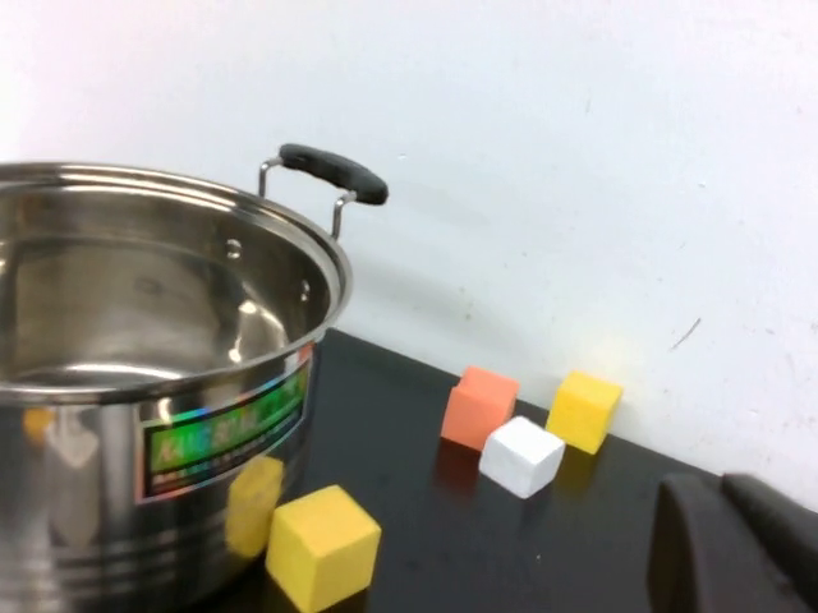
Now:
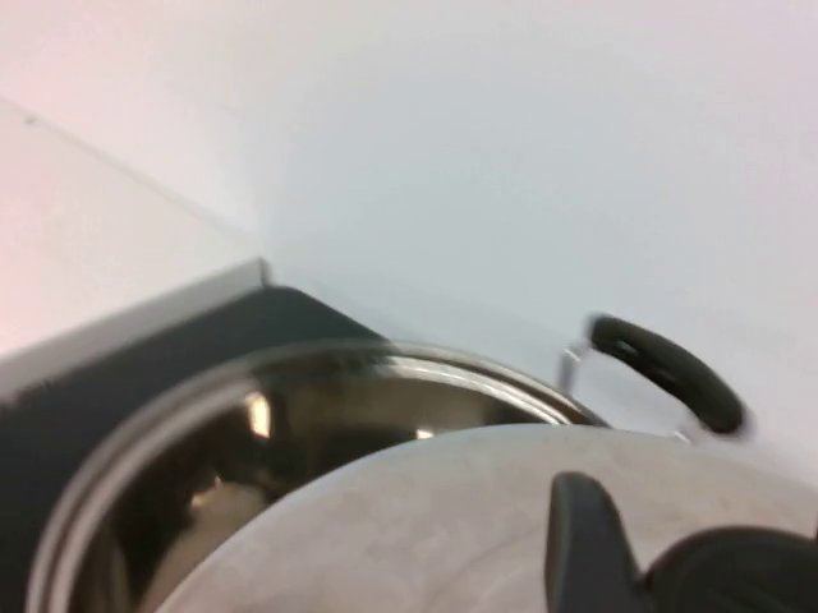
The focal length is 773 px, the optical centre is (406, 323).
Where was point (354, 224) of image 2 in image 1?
[94, 130]
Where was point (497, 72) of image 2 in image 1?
out of view
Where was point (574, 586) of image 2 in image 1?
on the gripper
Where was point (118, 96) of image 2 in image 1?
out of view
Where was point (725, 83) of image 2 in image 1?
out of view
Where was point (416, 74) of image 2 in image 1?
out of view
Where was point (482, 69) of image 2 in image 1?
out of view
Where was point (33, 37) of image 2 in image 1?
out of view
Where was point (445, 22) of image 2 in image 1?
out of view
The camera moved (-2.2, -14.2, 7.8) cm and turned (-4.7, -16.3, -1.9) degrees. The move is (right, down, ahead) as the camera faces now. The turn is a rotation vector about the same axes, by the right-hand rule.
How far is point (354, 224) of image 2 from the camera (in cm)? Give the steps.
In image 1: (94, 130)
Lens distortion: small
Without the rotation = (94, 130) rotated by (4.7, 16.3, 1.9) degrees = (332, 70)
Parallax in y = 70 − 224 = -154 px
Pixels from centre = 70 − 323 = -253 px
Depth = (focal length × move down − pixels from centre × move ahead) ÷ parallax = (773 × (-14.2) − (-253) × 7.8) ÷ (-154) = (-10976.6 − (-1973.4)) ÷ (-154) = -9003.2 ÷ (-154) = 58.5 cm
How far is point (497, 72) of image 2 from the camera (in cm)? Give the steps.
In image 1: out of view, so can't triangulate
Estimated depth ≈ 45.4 cm
